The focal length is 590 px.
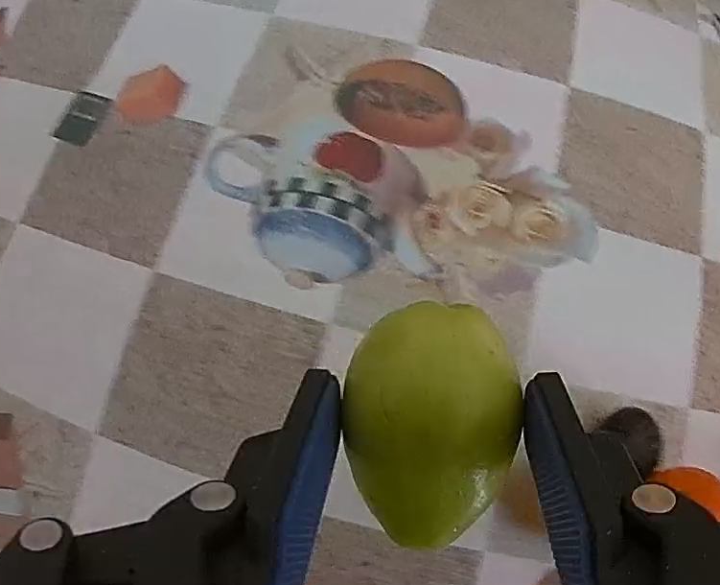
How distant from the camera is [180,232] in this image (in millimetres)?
206

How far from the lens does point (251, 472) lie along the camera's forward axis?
9.1 cm

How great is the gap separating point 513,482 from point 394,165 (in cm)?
12.0

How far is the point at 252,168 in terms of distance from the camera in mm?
214

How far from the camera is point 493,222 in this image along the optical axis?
0.684 ft

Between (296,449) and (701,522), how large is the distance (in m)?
0.06

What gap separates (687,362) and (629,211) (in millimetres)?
63

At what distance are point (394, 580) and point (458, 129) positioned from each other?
16.4 centimetres

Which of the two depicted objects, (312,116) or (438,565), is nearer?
(438,565)

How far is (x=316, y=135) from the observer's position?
21.8cm

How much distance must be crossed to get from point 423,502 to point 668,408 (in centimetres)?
12.4

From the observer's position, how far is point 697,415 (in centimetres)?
18.6

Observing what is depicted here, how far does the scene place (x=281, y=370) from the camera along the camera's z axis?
0.631ft

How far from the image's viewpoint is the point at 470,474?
0.359ft

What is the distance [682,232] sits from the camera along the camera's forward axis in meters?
0.21

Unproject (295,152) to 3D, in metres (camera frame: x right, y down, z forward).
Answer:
(-0.025, -0.052, 0.216)

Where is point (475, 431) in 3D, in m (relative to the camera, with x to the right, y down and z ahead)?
(0.021, 0.027, 0.108)

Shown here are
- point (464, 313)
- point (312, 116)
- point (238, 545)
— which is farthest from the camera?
point (312, 116)

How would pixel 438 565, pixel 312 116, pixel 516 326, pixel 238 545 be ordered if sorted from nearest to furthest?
pixel 238 545 < pixel 438 565 < pixel 516 326 < pixel 312 116

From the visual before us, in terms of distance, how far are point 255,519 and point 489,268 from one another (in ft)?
0.47

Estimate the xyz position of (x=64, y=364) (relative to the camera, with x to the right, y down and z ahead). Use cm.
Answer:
(-10.5, 2.8, 19.1)

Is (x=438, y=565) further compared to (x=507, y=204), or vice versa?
(x=507, y=204)

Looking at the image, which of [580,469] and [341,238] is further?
[341,238]
